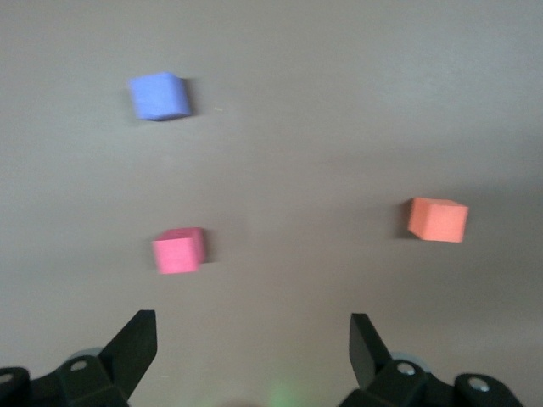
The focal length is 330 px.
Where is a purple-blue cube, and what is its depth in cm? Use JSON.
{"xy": [159, 93], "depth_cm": 47.7}
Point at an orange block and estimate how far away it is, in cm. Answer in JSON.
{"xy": [438, 220], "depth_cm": 51.8}
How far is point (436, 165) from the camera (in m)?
0.557
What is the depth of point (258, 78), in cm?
52.7
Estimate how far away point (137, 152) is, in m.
0.554
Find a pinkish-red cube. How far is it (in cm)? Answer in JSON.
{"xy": [180, 252], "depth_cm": 52.9}
